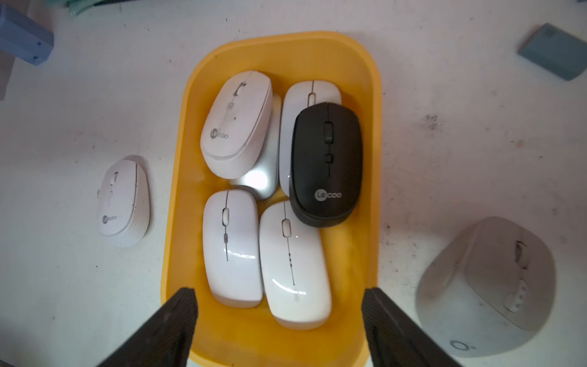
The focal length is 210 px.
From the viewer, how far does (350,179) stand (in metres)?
0.167

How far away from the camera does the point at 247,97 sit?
192 millimetres

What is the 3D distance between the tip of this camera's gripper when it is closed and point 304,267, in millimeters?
91

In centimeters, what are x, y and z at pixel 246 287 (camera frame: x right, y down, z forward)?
(-3.8, 9.5, 20.1)

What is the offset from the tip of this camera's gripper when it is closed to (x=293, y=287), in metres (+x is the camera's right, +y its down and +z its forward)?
(0.006, 0.035, 0.086)

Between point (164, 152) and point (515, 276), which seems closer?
point (515, 276)

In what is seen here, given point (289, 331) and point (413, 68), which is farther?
point (413, 68)

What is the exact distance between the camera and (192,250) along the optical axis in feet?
0.667

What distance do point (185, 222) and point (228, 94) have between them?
12.1 centimetres

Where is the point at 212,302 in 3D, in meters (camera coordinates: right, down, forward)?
(-0.074, 0.112, 0.206)

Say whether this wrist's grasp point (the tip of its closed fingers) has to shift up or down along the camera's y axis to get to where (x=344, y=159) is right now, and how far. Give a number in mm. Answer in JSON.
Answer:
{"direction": "up", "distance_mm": 69}

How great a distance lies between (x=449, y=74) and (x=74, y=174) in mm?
486

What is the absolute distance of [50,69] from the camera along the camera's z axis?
336 mm

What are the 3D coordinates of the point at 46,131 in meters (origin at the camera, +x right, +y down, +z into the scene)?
(-0.374, -0.076, 0.321)

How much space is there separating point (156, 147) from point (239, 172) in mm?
150

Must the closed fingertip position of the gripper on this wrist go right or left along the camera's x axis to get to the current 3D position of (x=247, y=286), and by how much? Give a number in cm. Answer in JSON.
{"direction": "left", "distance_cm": 3.8}

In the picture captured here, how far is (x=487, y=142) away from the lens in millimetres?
188

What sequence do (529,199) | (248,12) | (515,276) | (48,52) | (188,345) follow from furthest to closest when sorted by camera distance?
1. (48,52)
2. (248,12)
3. (529,199)
4. (515,276)
5. (188,345)

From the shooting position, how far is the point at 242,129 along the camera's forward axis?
0.614 feet

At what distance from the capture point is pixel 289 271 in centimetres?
18.4

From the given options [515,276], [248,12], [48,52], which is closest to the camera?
[515,276]

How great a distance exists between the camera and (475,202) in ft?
0.605

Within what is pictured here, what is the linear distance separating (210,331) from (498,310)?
0.220m

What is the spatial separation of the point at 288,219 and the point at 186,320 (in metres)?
0.123

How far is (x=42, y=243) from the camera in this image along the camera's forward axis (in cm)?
29.6

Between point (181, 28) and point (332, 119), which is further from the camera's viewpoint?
point (181, 28)

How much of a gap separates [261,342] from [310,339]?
0.043 meters
